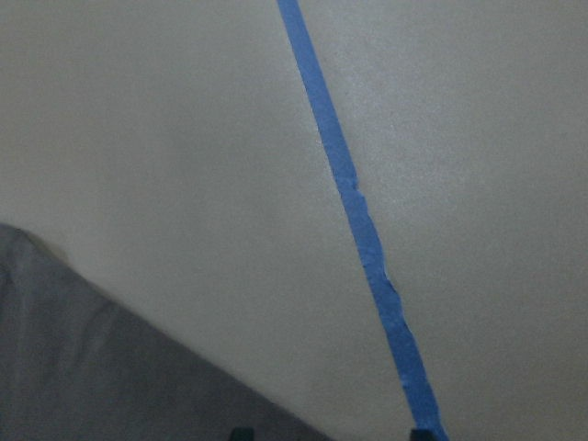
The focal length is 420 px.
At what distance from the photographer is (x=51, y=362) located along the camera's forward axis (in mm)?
197

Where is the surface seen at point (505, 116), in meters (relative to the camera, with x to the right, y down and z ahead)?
(0.091, -0.045, 0.183)

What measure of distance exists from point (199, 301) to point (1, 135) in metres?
0.166

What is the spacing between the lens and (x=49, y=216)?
8.79 inches

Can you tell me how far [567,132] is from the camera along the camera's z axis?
0.176 meters

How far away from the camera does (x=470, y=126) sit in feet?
0.609

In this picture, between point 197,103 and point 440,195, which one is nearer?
point 440,195

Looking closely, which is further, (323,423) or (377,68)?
(377,68)

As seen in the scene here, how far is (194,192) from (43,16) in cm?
17.2

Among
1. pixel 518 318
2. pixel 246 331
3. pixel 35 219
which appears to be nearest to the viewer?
pixel 518 318

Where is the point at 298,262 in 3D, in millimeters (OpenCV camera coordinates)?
(1, 19, 186)

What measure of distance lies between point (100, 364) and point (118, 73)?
0.516 feet

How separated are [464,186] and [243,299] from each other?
0.348ft

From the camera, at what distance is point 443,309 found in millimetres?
167

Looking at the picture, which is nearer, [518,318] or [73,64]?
[518,318]

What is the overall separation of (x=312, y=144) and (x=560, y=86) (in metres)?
0.110

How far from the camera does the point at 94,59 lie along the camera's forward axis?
249 mm

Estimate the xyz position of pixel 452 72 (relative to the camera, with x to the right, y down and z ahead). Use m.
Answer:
(0.072, -0.068, 0.195)

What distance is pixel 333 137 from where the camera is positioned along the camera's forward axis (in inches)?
7.84

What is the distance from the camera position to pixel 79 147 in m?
0.232

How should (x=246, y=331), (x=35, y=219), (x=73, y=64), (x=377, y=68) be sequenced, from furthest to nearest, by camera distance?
(x=73, y=64) > (x=35, y=219) > (x=377, y=68) > (x=246, y=331)

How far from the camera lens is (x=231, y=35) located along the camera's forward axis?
0.231m

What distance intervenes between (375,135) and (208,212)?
86 mm
